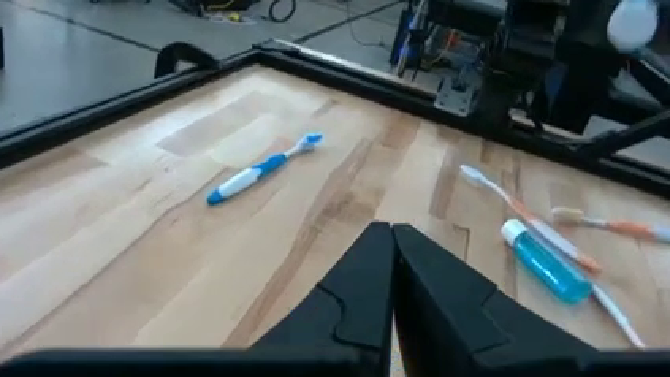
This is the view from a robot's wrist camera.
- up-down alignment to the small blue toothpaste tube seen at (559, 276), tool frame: down by 14 centimeters
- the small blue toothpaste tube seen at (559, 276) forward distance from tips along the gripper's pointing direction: 20 centimeters
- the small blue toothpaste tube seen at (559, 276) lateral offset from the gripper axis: right by 13 centimeters
